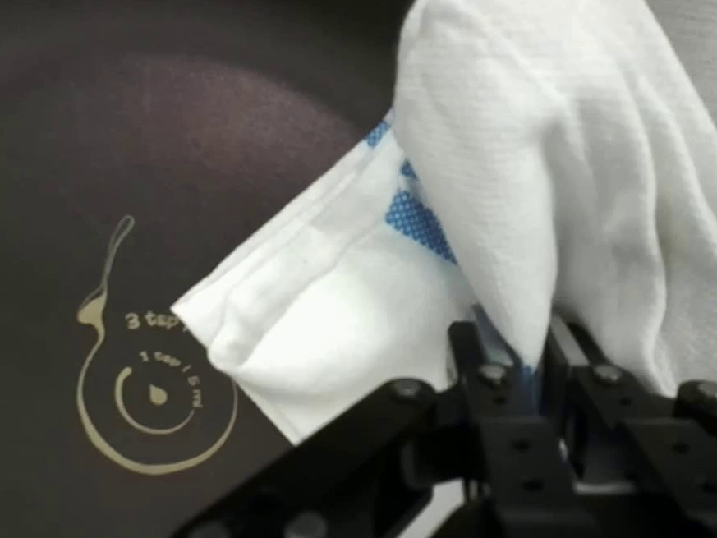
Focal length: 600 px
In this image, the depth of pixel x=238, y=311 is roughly 18.2 centimetres.
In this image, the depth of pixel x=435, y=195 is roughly 14.8 centimetres.
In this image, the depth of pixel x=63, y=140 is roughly 21.5 centimetres.
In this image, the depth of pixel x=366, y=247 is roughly 17.2 centimetres.
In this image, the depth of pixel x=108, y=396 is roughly 22.9 centimetres.
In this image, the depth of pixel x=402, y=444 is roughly 10.6 centimetres.
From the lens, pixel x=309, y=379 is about 17.5 centimetres away.
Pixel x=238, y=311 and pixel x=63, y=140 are 9.2 centimetres apart.
